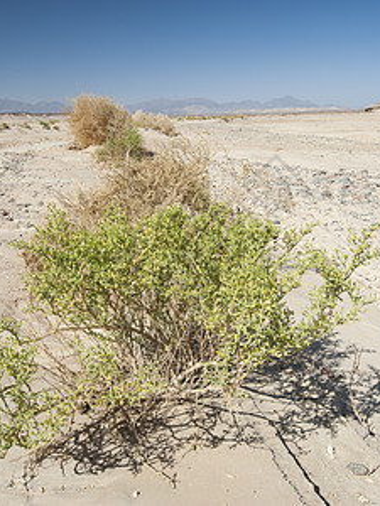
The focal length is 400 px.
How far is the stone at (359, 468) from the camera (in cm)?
227.0
